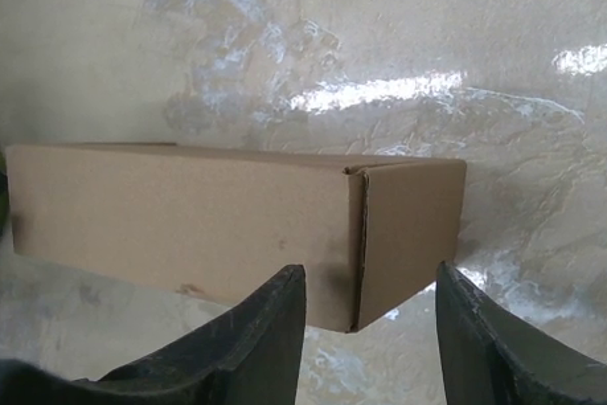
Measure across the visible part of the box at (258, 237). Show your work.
Physical size ≈ 19.6 cm
Edge pixels: (12, 225), (455, 248)
Size in the image = √((455 - 12)² + (248 - 225)²) = 444 px
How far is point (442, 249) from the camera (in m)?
0.218
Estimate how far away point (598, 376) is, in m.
0.071
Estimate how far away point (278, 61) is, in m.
0.270
